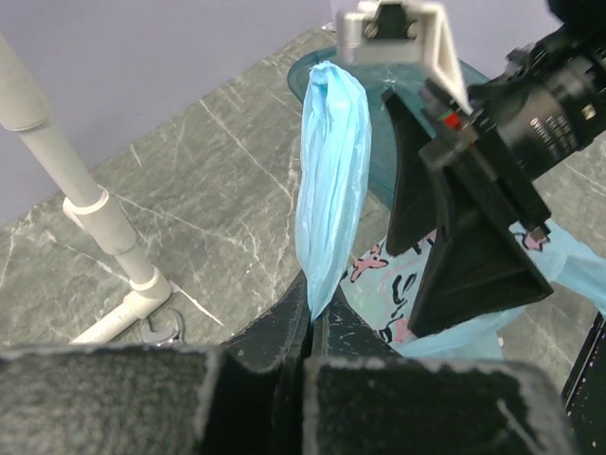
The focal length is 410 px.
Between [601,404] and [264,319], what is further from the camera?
[601,404]

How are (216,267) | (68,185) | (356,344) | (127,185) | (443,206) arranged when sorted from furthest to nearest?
(127,185) → (216,267) → (68,185) → (443,206) → (356,344)

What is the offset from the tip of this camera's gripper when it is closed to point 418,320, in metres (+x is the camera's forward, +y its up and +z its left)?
(0.075, -0.034, -0.058)

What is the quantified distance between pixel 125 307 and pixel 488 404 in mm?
499

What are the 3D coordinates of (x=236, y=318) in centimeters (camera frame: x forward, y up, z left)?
(48.2, -10.6, 7.6)

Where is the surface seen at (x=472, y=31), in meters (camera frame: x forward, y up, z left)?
(0.706, 0.350, -0.302)

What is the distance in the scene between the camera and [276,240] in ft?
1.79

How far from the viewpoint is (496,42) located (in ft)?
2.25

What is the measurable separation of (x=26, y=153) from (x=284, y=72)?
1.451 feet

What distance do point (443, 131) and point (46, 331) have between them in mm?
516

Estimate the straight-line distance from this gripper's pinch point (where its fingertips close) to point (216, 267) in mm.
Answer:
400

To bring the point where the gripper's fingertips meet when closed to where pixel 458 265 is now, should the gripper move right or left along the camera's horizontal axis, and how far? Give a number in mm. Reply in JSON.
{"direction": "right", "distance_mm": 72}

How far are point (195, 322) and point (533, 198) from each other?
398 mm

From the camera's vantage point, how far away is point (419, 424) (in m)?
0.03

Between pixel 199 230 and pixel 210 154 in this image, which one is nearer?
pixel 199 230

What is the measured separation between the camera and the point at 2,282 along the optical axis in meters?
0.56

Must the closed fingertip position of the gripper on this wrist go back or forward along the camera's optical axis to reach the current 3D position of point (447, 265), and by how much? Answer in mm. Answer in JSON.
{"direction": "forward", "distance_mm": 50}

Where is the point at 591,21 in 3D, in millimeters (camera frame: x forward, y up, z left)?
(168, 91, -127)

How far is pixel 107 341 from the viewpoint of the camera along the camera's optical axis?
0.47 meters

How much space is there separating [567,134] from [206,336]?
407 millimetres

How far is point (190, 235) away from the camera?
568mm

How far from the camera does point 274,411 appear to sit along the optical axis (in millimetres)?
51

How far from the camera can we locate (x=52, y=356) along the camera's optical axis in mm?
36

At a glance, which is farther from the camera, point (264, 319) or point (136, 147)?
point (136, 147)

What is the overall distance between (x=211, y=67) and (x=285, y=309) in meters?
0.74

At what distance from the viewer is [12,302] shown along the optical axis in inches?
21.06

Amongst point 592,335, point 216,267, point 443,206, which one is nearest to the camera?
point 443,206
